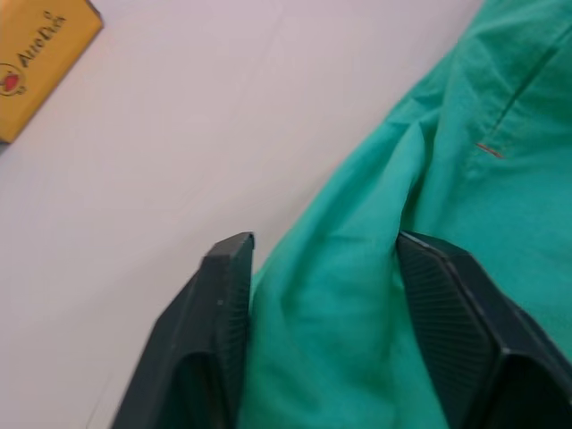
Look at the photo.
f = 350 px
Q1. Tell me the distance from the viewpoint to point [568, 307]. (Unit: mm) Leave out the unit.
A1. 80

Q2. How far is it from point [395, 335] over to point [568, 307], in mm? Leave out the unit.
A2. 40

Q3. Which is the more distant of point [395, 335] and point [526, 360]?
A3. point [395, 335]

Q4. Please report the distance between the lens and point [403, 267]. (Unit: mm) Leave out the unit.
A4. 85

